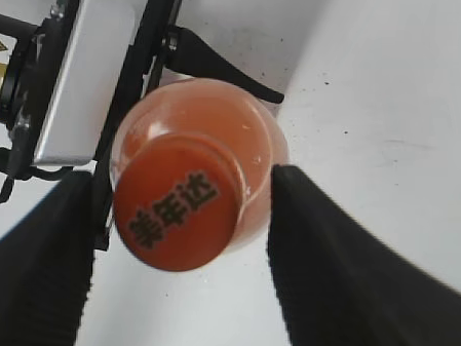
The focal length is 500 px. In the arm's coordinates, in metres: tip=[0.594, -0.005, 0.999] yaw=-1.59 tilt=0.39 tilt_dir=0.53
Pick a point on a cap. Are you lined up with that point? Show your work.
Cap: pixel (177, 202)
Where the gripper would land: (182, 205)
Gap right in the picture ≈ 0.002 m
Gap up in the picture ≈ 0.004 m
Picture right, in the arm's axes = (cos(yaw), sin(yaw)) = (cos(-1.59), sin(-1.59)) = (-0.019, -1.000)
Picture up, in the arm's axes = (-sin(yaw), cos(yaw)) = (1.000, -0.019)
Move = gap right * picture right + gap up * picture up = 0.002 * (-0.019, -1.000) + 0.004 * (1.000, -0.019) = (0.004, -0.002) m
New position = tip + move = (0.594, -0.005) + (0.004, -0.002) = (0.598, -0.007) m
Length of the move = sqrt(0.004^2 + (-0.002)^2) = 0.004 m
Lined up (within 0.02 m)? 0.004 < 0.02, so yes
